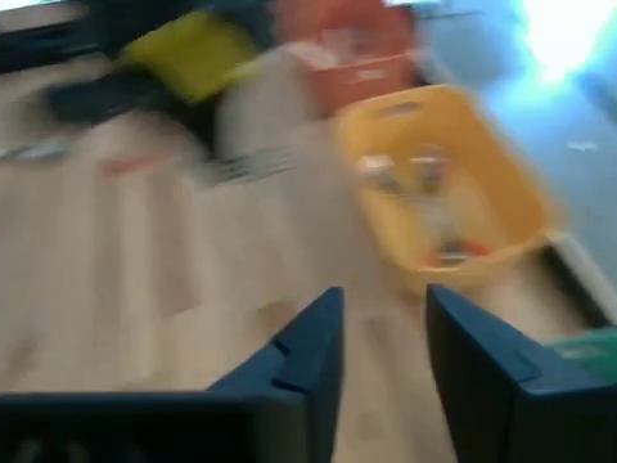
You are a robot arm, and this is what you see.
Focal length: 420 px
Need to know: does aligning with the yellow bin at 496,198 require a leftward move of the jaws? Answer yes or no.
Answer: no
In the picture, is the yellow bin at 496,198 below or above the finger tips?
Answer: above
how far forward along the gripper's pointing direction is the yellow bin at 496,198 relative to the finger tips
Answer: 11.9 inches
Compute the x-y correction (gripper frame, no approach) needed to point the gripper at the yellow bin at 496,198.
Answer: right 5.4 inches, down 2.3 inches
